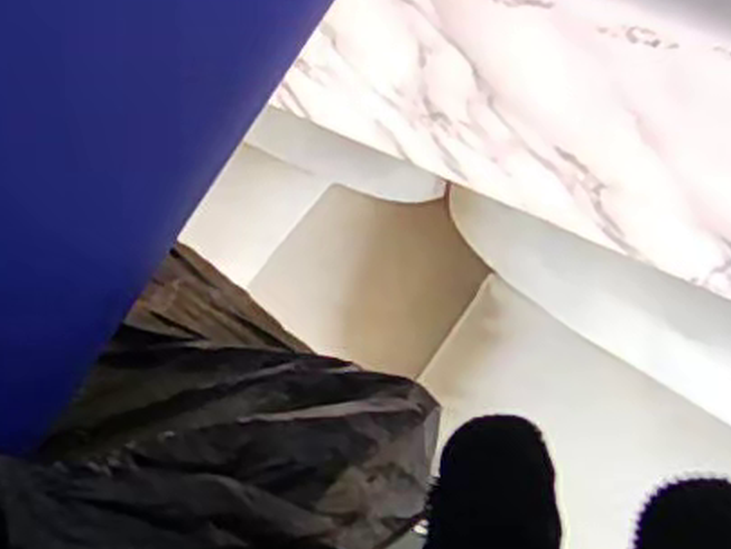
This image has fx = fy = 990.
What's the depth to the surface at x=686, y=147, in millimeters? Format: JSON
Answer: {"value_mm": 344}
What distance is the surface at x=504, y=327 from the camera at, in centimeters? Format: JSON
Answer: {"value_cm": 57.5}
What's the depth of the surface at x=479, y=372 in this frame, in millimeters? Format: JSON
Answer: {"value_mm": 564}
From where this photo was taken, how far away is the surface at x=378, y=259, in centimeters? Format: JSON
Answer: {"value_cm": 61.0}
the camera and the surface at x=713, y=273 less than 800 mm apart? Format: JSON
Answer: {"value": true}
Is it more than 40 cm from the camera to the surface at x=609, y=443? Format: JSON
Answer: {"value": true}
